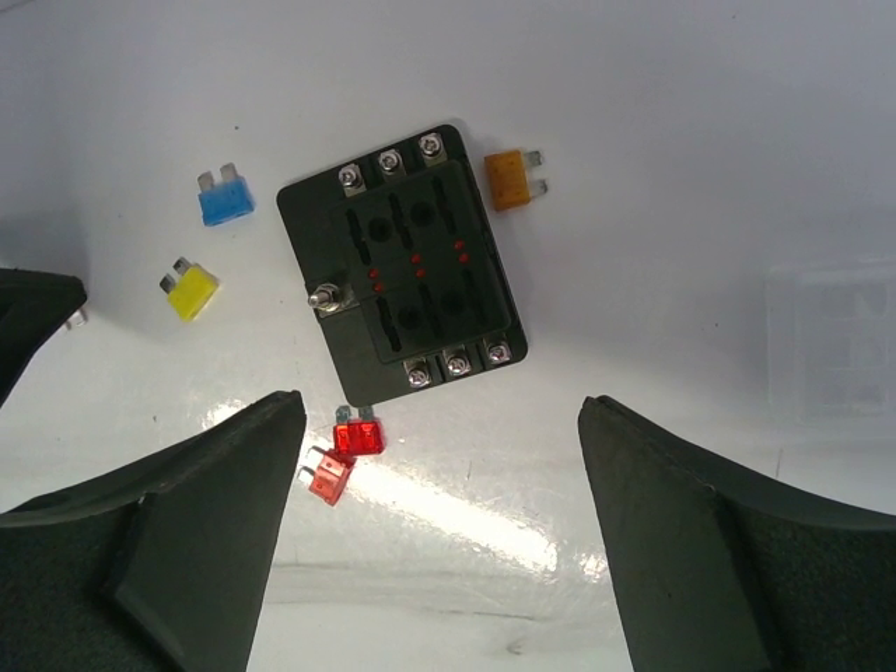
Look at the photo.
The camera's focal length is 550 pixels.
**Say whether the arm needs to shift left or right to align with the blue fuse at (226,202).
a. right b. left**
b.

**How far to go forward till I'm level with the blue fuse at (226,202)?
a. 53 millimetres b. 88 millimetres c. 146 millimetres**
b.

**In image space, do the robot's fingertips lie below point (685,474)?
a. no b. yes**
a.

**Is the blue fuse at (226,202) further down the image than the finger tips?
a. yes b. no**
b.

